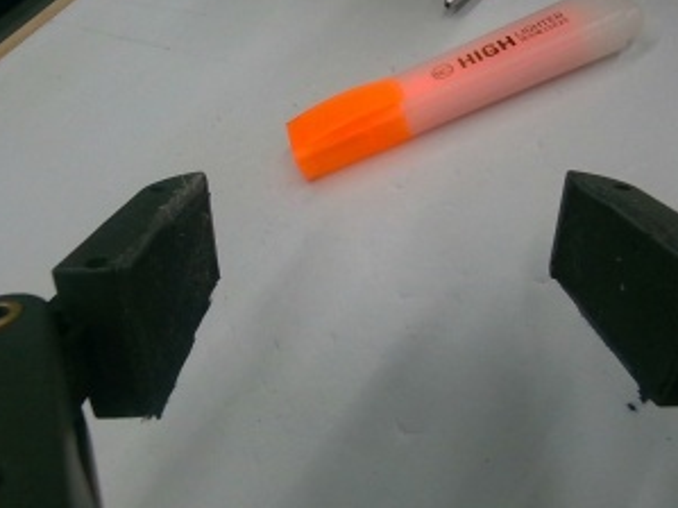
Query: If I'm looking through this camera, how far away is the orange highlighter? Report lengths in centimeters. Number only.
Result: 16.1
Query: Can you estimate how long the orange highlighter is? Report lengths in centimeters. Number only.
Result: 11.9
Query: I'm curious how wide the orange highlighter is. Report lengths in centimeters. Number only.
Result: 2.1
